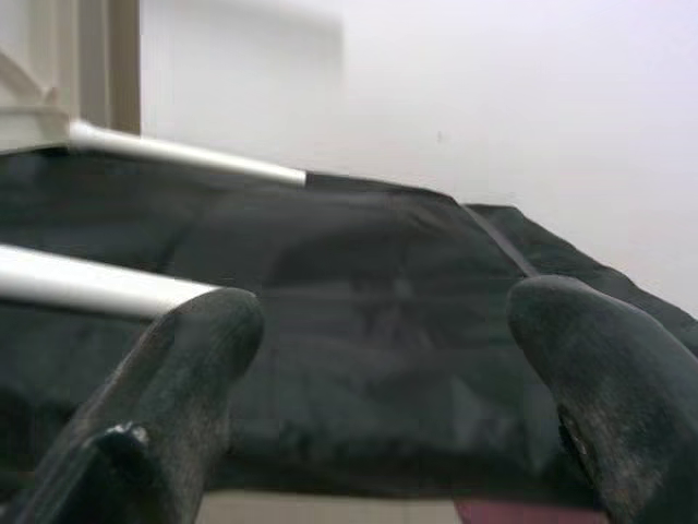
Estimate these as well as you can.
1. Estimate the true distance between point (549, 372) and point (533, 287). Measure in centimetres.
Just about 2 centimetres.
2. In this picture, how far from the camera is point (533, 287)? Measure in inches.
Roughly 4 inches.
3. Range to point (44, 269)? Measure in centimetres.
Looks like 26 centimetres.
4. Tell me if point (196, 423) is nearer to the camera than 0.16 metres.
yes
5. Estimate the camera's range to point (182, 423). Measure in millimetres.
Roughly 63 millimetres.
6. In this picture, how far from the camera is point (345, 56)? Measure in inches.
Estimated at 30 inches.
